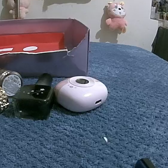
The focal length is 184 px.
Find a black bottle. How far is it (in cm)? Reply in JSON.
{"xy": [33, 101], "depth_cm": 15.6}
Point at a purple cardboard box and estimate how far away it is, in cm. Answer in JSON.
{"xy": [75, 63], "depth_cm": 23.6}
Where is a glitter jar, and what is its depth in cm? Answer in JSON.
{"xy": [6, 79], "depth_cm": 18.8}
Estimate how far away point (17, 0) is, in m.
1.133
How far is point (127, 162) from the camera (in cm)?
11.7
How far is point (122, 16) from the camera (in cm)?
120.9
